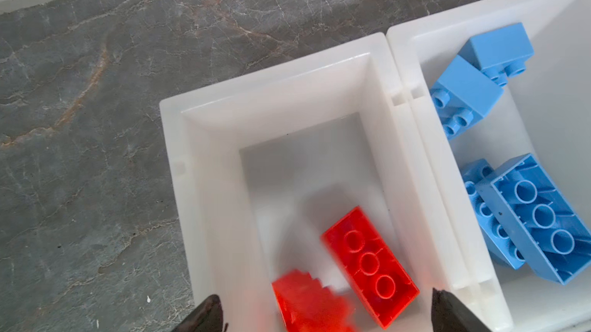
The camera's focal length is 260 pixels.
Operator: If the wrist camera were rolled a half turn about its viewing axis before the shot, which side of the blue rectangular plastic brick located at <555, 242> would the red lego located at <383, 285> appear on, right or left?
Robot: right
Operator: If a scanner moves across this frame left to right, which of the red lego located at <383, 285> or the blue rectangular plastic brick located at <555, 242> gets scanned earlier?
Robot: the red lego
Operator: Starting at the middle of the photo, does the path to the blue lego located at <499, 49> head towards or away from the right border?
Robot: towards
Operator: To come at the blue lego located at <499, 49> from its side facing away from the gripper, should you approach it from its left or right, in the camera's view?
Robot: right
Operator: Printing this photo line by line beginning at the top, would the blue rectangular plastic brick located at <555, 242> start printing earlier than the blue lego located at <499, 49>?
Robot: no
